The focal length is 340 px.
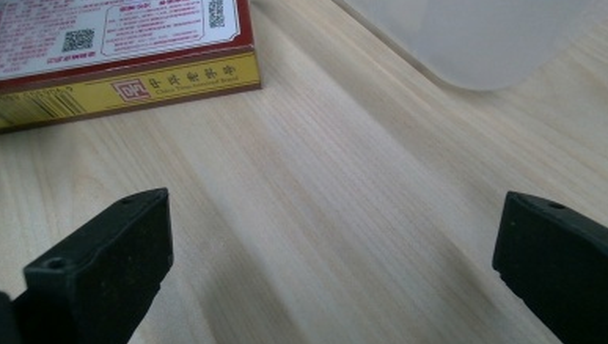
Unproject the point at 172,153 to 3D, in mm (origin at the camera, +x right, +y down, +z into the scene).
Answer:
(-51, -7, 130)

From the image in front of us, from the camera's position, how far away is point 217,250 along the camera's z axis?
11.3cm

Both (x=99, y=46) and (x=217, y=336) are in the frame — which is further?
(x=99, y=46)

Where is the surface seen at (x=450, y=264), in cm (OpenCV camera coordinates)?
(4.6, 2.9, 10.7)

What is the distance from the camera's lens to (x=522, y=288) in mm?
77

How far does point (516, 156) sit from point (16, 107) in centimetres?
18.8

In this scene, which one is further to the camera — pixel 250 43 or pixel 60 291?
pixel 250 43

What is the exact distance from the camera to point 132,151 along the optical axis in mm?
132

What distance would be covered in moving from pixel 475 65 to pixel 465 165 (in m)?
0.035

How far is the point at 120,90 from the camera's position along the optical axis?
0.130 metres

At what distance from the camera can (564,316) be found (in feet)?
0.221

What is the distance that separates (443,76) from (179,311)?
4.95 inches

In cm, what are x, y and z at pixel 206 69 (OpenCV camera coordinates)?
(-3.7, -3.9, 12.9)

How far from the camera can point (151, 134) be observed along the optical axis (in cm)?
13.5

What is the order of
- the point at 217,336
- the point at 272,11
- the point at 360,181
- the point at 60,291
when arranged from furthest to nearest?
the point at 272,11 > the point at 360,181 > the point at 217,336 > the point at 60,291

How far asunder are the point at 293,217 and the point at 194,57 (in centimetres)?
6.8

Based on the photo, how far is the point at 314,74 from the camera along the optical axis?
0.475 ft

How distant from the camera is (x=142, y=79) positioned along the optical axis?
0.419ft

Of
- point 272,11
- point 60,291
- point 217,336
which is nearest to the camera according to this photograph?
point 60,291

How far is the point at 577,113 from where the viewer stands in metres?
0.131

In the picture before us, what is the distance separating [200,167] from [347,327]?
75 mm

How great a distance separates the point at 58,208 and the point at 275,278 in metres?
0.084
